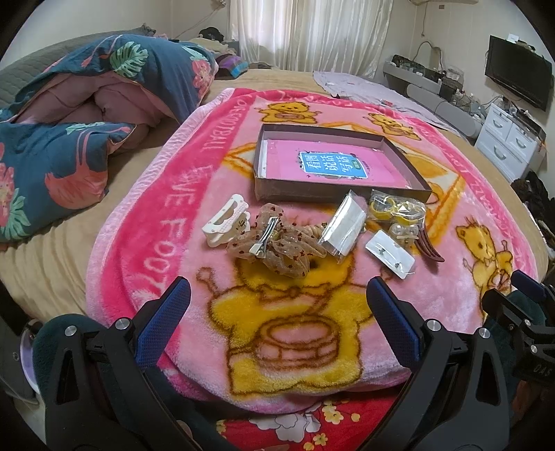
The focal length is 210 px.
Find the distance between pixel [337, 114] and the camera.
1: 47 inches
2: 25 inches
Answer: 2: 25 inches
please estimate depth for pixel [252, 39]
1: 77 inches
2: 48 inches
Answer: 1: 77 inches
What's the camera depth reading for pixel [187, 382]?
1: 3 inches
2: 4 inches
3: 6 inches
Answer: 3: 6 inches
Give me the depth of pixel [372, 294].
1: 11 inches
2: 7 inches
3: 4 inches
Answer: 3: 4 inches
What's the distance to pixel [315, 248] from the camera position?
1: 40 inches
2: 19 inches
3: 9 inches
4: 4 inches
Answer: 3: 9 inches
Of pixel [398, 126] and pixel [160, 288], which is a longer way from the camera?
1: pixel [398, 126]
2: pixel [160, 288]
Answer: 1: pixel [398, 126]
